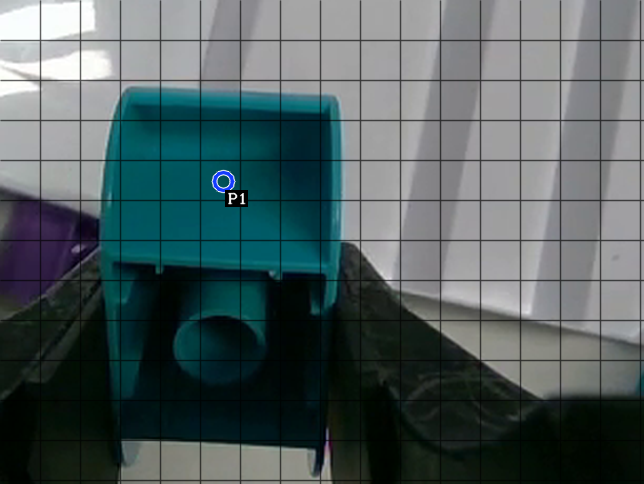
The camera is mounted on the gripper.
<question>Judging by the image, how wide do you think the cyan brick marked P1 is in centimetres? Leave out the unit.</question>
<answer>3.3</answer>
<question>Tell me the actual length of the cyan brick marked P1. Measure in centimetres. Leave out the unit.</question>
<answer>5.5</answer>
